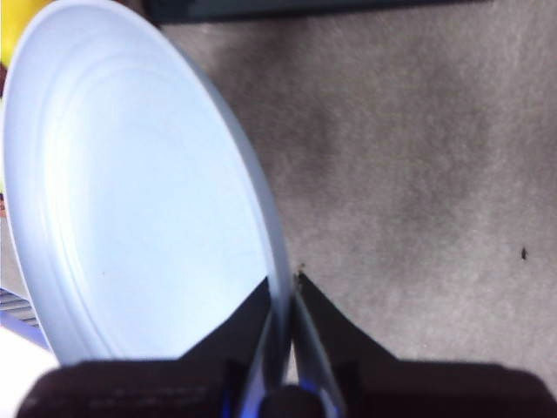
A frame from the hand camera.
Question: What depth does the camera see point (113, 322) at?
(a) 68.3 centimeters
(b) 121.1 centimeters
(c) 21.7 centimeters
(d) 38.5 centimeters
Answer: (c)

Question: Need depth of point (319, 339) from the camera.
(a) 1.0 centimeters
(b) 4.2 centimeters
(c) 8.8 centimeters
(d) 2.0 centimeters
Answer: (c)

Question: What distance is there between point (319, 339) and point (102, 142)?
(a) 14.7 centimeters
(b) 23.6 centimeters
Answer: (a)

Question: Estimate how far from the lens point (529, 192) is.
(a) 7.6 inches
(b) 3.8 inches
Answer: (a)

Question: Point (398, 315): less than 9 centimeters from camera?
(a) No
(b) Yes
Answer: (a)

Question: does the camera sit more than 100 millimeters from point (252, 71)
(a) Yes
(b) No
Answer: (a)

